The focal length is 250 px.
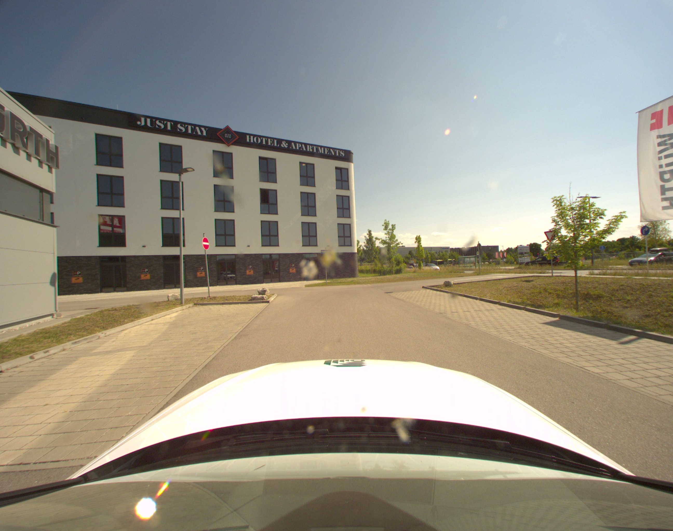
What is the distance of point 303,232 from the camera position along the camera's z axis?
27.0m

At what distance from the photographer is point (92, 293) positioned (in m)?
19.4

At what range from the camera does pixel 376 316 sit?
7582mm

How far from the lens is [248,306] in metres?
10.1

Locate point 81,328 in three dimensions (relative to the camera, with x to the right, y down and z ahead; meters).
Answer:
(-6.72, 1.64, 6.51)

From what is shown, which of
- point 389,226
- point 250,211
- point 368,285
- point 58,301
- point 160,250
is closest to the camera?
point 58,301

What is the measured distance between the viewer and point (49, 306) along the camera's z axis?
857 centimetres

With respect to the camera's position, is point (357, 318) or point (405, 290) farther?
point (405, 290)

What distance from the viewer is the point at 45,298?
8.37 m

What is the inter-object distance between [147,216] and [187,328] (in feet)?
64.7

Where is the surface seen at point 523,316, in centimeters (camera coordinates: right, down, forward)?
(512, 145, 707)

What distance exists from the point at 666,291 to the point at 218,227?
28262 millimetres

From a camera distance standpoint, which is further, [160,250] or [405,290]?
[160,250]

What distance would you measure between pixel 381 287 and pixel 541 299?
8605mm

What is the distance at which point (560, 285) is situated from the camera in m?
13.5

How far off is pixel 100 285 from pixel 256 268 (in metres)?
11.7

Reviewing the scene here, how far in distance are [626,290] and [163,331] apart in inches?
699

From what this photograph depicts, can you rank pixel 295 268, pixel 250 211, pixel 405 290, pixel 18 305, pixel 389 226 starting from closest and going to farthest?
pixel 18 305
pixel 405 290
pixel 250 211
pixel 295 268
pixel 389 226

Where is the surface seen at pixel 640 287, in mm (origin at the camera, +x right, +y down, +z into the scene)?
(13024, 995, 10956)

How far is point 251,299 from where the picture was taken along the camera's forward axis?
11.4 meters

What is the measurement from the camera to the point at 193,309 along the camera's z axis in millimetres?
9577

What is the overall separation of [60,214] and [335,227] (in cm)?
2230

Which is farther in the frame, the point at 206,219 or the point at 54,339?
the point at 206,219
